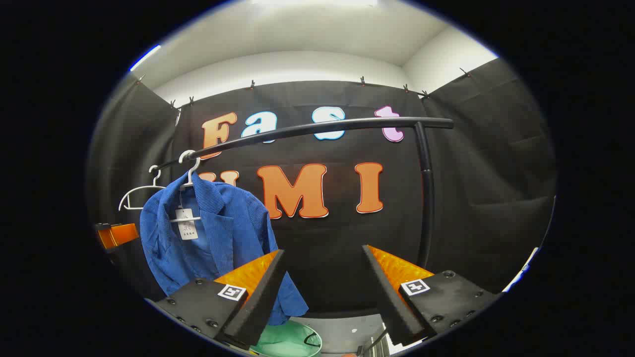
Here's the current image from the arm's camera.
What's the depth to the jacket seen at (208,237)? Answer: 29.2 cm
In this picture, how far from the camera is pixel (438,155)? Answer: 89.0 cm
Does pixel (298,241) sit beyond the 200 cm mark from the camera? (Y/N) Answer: N
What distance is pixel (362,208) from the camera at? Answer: 84.5 cm
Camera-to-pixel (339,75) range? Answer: 100.4 cm
